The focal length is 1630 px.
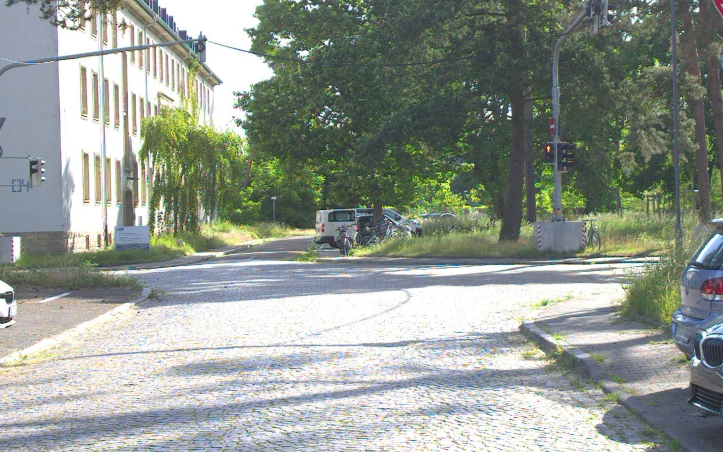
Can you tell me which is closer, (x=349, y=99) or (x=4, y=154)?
(x=4, y=154)

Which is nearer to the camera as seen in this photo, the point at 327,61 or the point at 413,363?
the point at 413,363

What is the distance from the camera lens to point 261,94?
69253 millimetres

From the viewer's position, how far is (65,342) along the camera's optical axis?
21.1 m

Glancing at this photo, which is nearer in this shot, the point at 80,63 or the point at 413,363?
the point at 413,363

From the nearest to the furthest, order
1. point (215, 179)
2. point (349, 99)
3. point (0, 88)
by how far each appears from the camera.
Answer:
point (0, 88), point (349, 99), point (215, 179)

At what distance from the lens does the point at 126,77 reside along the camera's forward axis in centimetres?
7374

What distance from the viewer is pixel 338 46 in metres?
71.5

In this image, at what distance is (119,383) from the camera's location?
14947 millimetres

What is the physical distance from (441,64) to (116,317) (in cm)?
3146

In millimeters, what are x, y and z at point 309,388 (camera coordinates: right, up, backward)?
(-450, -1388, -14012)

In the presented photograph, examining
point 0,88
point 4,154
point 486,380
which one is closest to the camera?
point 486,380

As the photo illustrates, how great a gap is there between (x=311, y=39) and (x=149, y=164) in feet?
37.4

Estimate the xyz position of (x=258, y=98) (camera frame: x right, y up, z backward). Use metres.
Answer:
(-4.37, 5.37, -69.43)

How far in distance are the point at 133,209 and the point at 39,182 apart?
14.0 meters

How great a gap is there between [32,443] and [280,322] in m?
11.7

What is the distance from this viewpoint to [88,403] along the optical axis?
44.1ft

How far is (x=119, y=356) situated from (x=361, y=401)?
5.65 metres

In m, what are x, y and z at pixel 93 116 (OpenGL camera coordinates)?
(-10.64, 4.32, -64.63)

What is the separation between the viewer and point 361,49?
67754mm

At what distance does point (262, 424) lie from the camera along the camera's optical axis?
11665mm

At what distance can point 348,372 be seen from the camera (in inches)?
609

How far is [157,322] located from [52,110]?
38.3 m
